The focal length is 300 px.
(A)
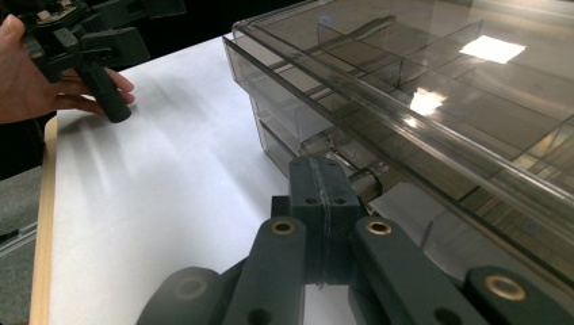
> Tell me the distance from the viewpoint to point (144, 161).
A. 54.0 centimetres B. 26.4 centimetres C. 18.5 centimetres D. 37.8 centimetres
B
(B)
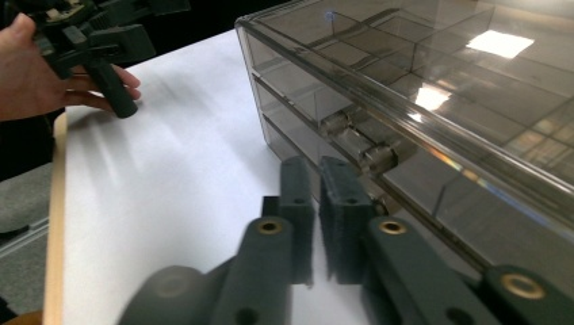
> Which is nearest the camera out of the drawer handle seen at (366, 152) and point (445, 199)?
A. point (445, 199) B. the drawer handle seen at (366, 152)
A
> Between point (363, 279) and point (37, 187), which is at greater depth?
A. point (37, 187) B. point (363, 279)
A
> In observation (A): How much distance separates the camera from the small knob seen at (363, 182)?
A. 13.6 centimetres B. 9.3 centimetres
B
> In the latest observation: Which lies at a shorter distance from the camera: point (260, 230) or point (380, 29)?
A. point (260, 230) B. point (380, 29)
A
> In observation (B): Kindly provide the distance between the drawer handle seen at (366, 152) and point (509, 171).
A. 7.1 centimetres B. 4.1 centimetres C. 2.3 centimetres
B
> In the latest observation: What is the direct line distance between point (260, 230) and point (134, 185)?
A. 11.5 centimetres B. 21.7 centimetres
B
